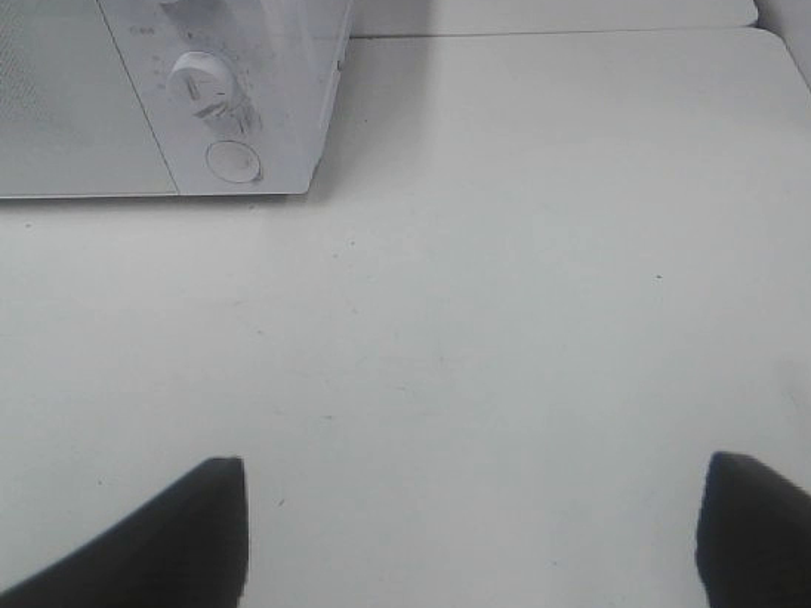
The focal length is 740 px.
the round button at (231, 160) camera depth (inches): 19.7
remaining fingertip advance to the microwave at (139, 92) (inches): 15.2
lateral correction for the round button at (231, 160): left
side shift to align with the microwave (inches): left 7.9
the microwave offset above or below gripper aim (wrist camera) (inches): up 1.5
